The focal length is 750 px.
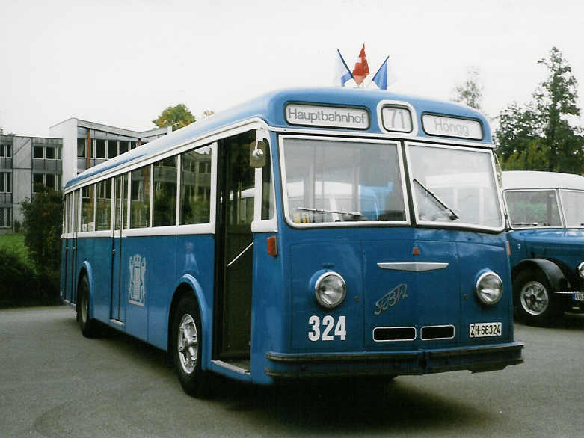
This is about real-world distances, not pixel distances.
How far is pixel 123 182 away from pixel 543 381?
231 inches

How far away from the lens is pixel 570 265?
43.2 ft

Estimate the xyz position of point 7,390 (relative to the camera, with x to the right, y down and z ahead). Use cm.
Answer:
(-293, 177, 779)

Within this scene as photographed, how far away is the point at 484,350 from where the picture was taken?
20.1 feet

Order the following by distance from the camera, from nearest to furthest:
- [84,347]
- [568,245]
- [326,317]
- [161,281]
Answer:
[326,317], [161,281], [84,347], [568,245]

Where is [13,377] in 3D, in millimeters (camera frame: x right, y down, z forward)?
(-3139, 1784, 8520)

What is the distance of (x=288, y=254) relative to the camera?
5778mm

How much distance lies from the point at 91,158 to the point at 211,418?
961 centimetres

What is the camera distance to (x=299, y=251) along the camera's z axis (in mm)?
5797

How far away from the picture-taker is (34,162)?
14.8 m

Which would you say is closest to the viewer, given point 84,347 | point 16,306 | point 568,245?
point 84,347

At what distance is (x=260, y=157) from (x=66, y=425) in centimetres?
278

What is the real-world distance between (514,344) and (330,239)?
1872 mm

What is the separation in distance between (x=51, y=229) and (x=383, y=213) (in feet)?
37.4

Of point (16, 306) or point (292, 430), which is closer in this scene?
point (292, 430)

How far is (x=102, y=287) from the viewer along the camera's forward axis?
11.0m

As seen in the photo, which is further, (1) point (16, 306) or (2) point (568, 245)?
(1) point (16, 306)

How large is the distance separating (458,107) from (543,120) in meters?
21.0

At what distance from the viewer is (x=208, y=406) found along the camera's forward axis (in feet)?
22.7

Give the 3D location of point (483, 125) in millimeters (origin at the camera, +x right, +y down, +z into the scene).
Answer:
(1733, -843, 6809)

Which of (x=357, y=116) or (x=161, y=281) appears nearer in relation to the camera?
(x=357, y=116)

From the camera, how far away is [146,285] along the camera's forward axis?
8800 millimetres

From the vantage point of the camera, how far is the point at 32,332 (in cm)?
1268
